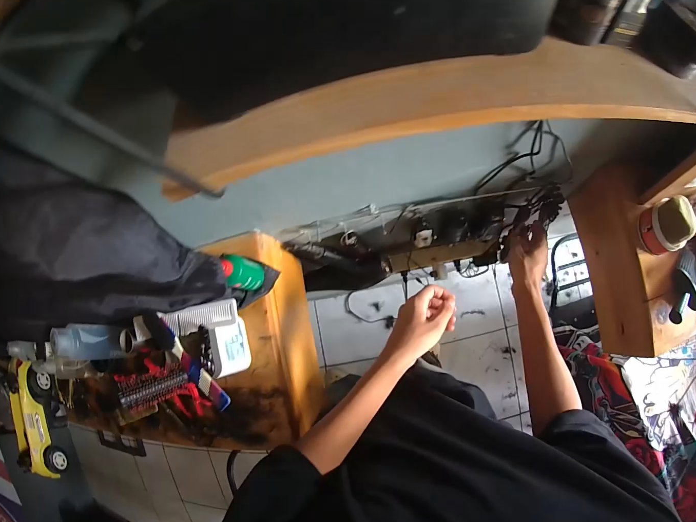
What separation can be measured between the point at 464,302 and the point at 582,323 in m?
0.509

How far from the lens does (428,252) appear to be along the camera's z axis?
719 millimetres

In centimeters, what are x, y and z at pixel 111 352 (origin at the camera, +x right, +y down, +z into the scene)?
(-43.0, 15.8, 43.0)

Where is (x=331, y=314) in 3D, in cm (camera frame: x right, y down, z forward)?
(-7.3, 23.5, 136.8)

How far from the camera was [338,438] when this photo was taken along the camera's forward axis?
335 mm

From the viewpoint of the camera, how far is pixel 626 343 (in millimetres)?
400

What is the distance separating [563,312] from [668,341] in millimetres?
773

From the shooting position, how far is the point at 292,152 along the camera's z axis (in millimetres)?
133

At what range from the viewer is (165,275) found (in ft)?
0.837

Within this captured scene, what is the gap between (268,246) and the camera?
1.662 feet

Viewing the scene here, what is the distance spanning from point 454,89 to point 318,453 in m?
0.376

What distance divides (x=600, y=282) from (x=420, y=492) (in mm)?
533

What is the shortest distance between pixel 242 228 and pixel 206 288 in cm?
16.0

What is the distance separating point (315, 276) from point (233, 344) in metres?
0.355

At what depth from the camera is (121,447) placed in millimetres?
1440

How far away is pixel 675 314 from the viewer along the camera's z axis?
0.287 meters

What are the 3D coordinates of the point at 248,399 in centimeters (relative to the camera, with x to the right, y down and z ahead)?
(-15.5, 20.8, 43.1)

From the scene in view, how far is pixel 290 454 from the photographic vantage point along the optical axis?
317mm
